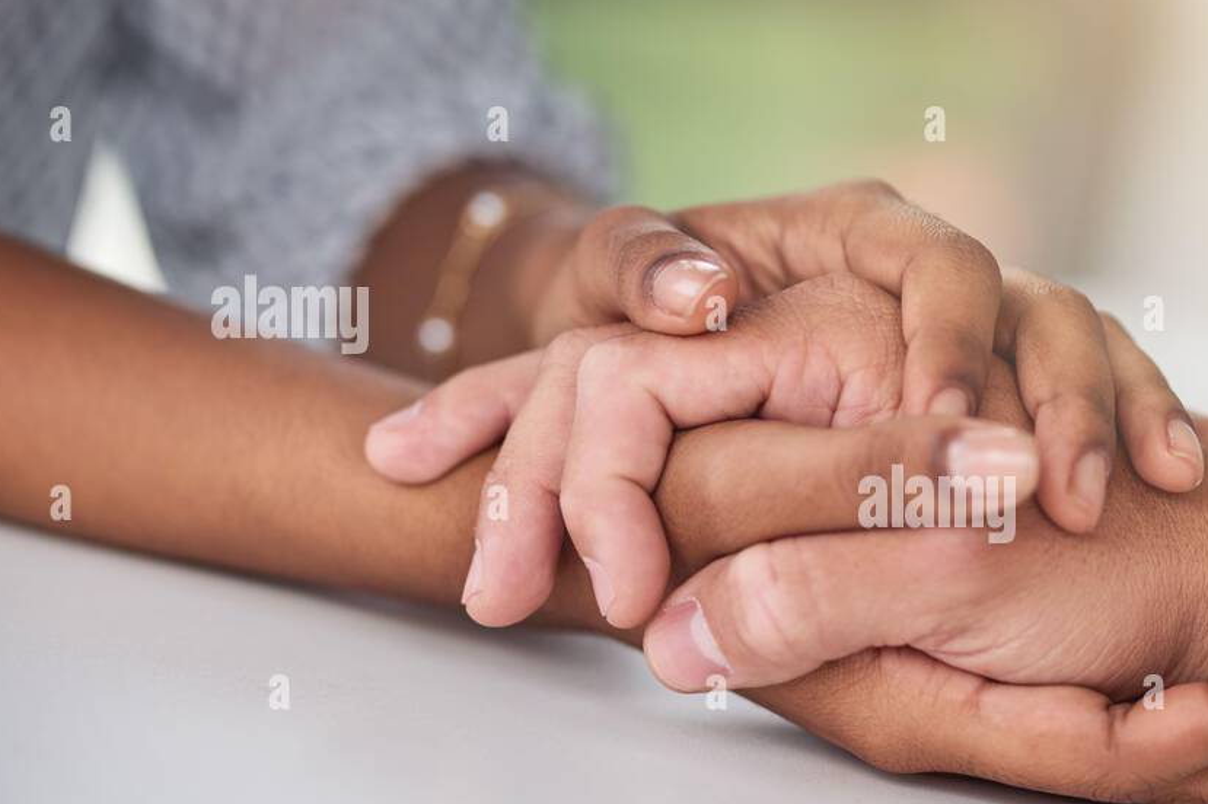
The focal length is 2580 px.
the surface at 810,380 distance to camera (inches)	21
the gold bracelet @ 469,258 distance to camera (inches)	29
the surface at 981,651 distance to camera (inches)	21
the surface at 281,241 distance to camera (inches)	31
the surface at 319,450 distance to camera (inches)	23
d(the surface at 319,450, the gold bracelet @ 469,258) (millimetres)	152
